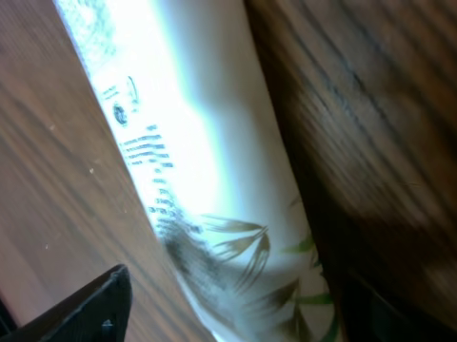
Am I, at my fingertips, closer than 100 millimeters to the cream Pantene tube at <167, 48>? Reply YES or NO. YES
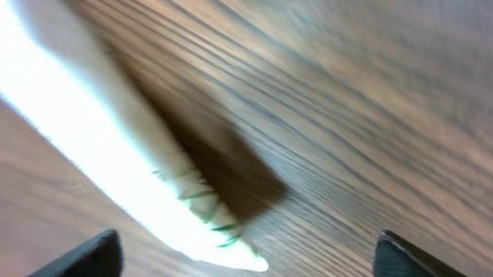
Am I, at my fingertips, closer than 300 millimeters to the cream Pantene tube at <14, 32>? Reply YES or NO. YES
